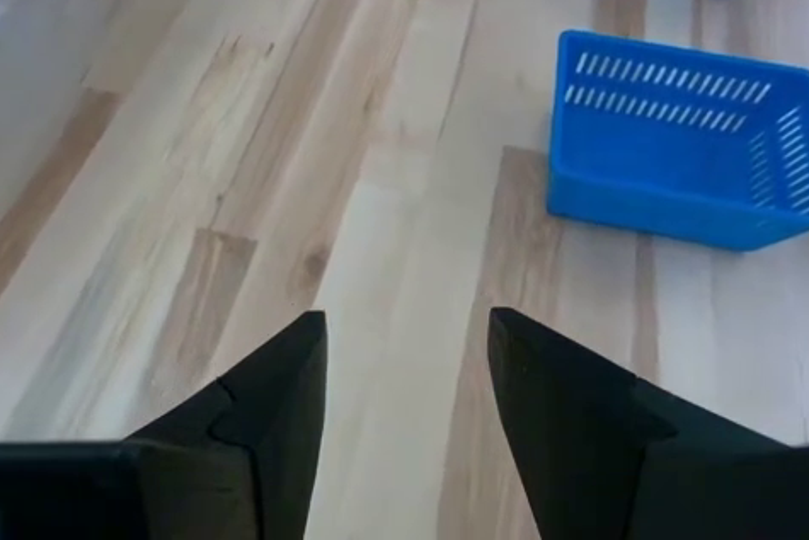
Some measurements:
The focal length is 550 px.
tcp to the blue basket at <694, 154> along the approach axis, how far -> 275 mm
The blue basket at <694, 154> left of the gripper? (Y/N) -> N
